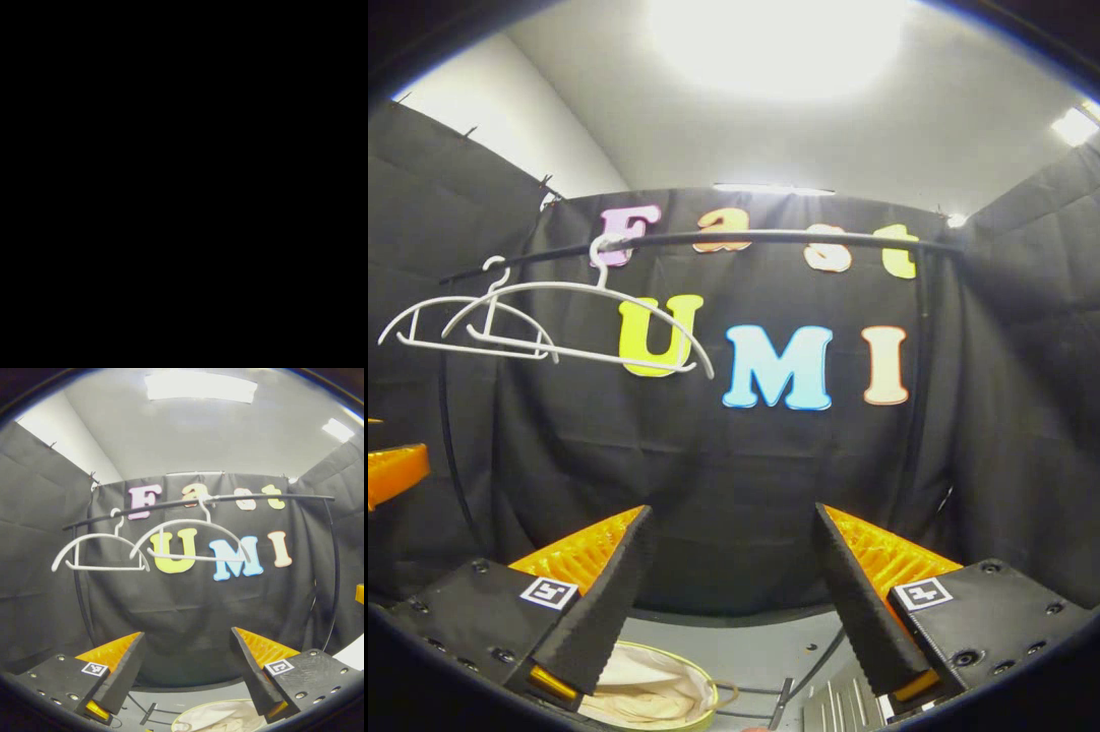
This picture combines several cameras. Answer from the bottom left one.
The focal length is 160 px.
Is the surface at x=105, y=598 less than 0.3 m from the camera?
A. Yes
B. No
B
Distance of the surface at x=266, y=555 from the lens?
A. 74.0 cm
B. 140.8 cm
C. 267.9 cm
A
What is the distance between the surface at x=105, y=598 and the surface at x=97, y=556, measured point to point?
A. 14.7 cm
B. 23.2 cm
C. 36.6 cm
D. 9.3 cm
B
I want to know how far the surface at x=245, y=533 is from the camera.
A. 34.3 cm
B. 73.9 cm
B
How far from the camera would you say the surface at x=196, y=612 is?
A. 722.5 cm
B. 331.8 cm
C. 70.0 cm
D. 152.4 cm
C
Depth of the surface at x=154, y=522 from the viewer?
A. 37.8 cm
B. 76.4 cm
B
